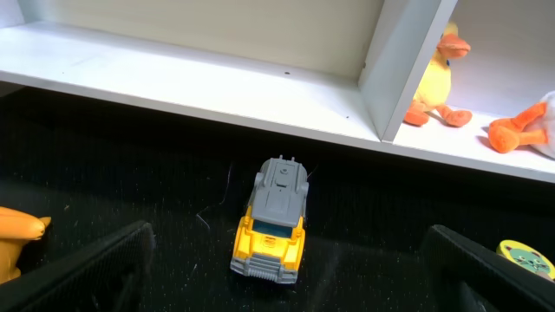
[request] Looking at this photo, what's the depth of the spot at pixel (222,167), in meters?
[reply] 0.369 meters
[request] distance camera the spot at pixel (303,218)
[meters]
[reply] 0.237 meters
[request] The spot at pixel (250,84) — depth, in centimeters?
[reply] 36.0 centimeters
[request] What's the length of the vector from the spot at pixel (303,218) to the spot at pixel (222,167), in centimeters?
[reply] 16.4 centimeters
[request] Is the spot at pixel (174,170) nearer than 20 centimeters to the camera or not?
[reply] No
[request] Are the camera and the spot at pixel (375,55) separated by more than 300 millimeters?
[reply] Yes
